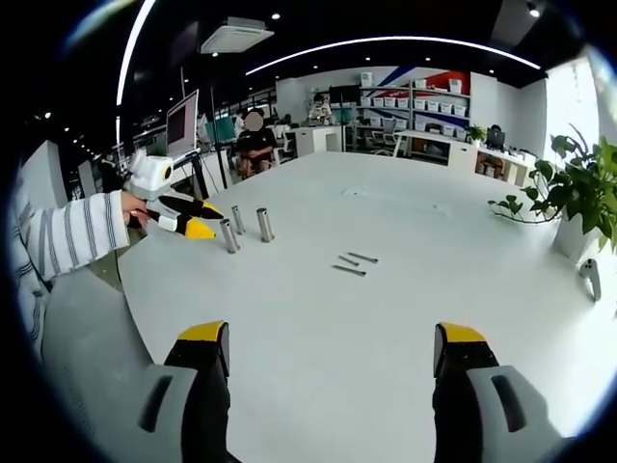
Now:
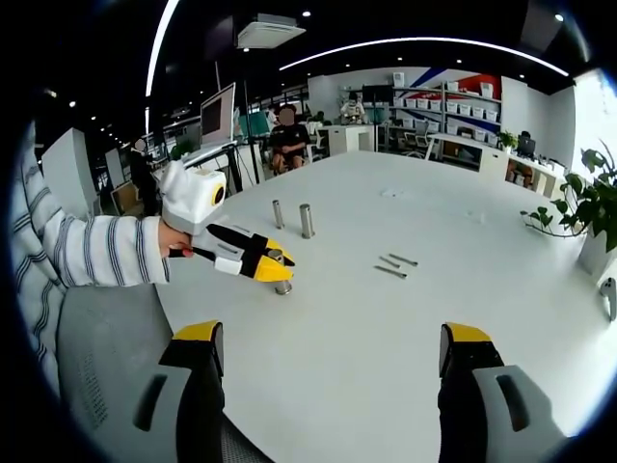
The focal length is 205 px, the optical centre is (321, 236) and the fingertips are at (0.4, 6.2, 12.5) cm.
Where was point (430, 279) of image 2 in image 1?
[391, 275]
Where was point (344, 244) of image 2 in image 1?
[303, 246]
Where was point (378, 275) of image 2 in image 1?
[337, 275]
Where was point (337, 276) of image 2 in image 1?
[296, 278]
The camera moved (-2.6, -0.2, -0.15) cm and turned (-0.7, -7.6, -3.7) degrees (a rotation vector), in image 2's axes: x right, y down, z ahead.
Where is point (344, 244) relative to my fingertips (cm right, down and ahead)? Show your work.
Same point in image 1: (303, 246)
Lens distortion: small
Without the rotation = (303, 246) rotated by (0.7, 7.6, 3.7) degrees = (330, 243)
Disparity in x = 330 − 344 = -14 px
Pixels from centre = 330 − 321 = 9 px
Depth = (focal length × move right − pixels from centre × move ahead) ÷ disparity = (205 × (-2.6) − 9 × (-0.15)) ÷ (-14) = (-533 − (-1.35)) ÷ (-14) = -531.65 ÷ (-14) = 38.0 cm
Right of the camera = (x − centre x) × depth ÷ focal length = (344 − 321) × 38.0 ÷ 205 = 4.3 cm
Down from the camera = (y − centre y) × depth ÷ focal length = (244 − 236) × 38.0 ÷ 205 = 1.5 cm
From the fingertips = (right, down, depth) − fingertips = (4.3, 1.5, 38.0) − (0.4, 6.2, 12.5) = (3.9, -4.7, 25.5) cm
Between the fingers? no
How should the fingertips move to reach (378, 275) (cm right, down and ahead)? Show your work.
Same point in image 1: (337, 275)
Lens distortion: too large to triangulate
Depth ≈ 29.7 cm
Right of the camera ≈ 8.6 cm
Down from the camera ≈ 6.0 cm
From the fingertips = (right, down, depth) − fingertips = (8.6, 6.0, 29.7) − (0.4, 6.2, 12.5) = (8.2, -0.2, 17.2) cm
Between the fingers? no
